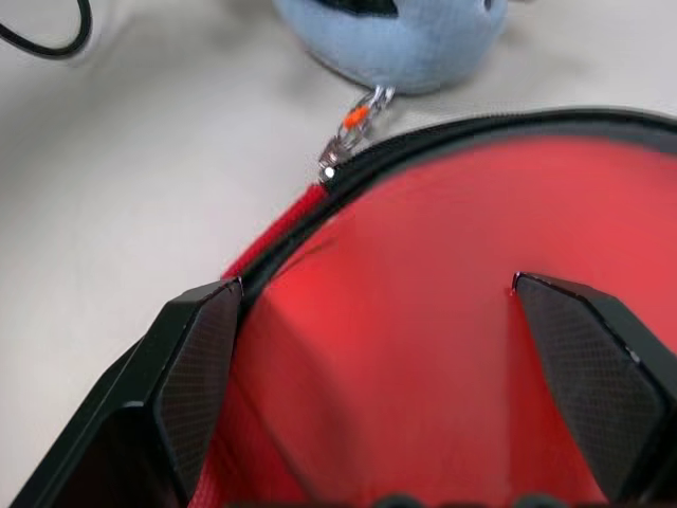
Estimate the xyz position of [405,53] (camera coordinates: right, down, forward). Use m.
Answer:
(0.023, -0.063, 0.130)

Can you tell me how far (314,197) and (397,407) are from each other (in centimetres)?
5.8

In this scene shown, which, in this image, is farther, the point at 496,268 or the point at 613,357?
the point at 496,268

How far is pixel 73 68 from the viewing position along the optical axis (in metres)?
0.16

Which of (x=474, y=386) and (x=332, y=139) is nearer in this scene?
(x=474, y=386)

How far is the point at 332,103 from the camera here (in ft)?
0.49

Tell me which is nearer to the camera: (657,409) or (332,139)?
(657,409)

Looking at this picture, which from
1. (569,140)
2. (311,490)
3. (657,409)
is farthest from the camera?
(569,140)

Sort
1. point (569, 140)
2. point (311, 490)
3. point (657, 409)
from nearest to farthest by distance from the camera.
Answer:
point (657, 409) → point (311, 490) → point (569, 140)

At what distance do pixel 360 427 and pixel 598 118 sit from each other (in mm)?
115

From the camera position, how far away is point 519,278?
0.334 feet

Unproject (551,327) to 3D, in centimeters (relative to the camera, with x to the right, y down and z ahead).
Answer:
(4.6, 1.5, 8.7)

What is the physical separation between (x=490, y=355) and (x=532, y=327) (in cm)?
1.2

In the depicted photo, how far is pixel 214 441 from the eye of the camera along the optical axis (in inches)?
3.51

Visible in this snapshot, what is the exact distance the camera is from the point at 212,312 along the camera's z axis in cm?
8.1

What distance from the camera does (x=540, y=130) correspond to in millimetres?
121

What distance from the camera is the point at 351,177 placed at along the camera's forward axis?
0.12 m

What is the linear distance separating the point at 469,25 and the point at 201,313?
0.11 meters

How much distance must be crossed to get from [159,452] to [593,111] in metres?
0.14

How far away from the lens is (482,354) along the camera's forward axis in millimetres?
99

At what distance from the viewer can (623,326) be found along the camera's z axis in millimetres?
70

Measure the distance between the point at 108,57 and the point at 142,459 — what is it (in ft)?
0.53

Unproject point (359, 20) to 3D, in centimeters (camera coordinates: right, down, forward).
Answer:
(0.8, -7.2, 12.8)
